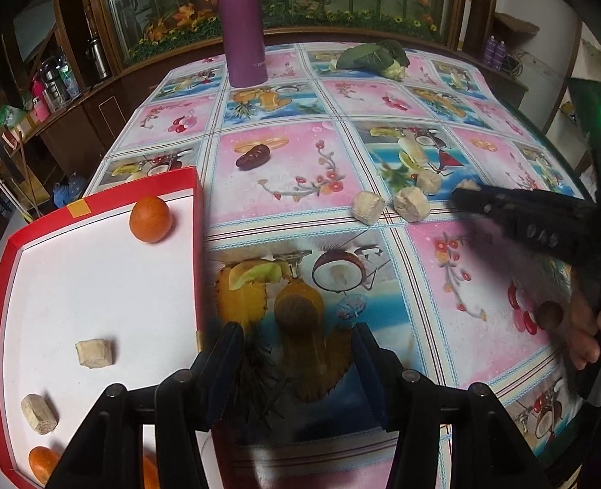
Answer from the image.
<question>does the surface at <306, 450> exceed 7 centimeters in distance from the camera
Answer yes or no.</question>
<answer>Yes</answer>
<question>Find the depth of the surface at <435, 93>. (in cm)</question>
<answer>It's about 34.6 centimeters away.</answer>
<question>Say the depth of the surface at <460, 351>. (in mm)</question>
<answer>The surface at <460, 351> sits about 124 millimeters away.</answer>
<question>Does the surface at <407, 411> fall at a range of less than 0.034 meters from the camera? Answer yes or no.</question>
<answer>No</answer>
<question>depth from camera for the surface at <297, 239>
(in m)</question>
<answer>Maybe 0.172 meters.</answer>
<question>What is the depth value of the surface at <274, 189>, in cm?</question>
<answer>Somewhere near 20.1 centimeters.</answer>
